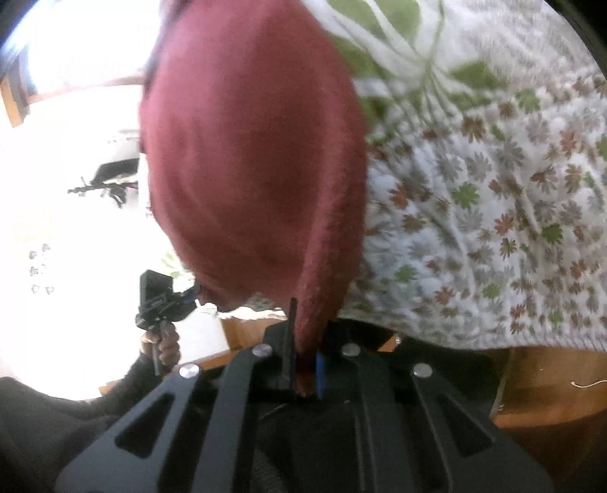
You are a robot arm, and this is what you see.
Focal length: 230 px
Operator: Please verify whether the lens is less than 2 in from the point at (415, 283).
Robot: No.
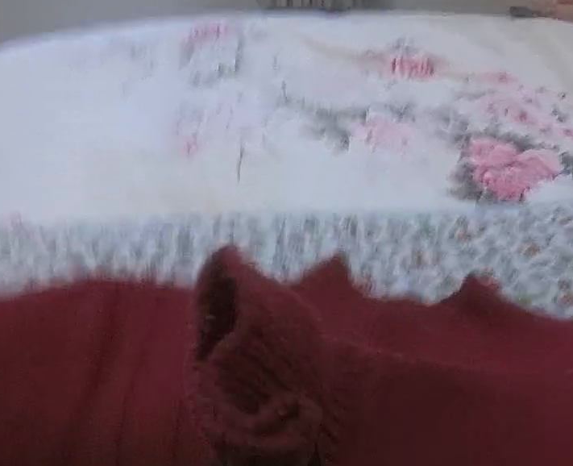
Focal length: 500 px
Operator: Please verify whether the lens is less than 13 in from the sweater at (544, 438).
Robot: Yes.
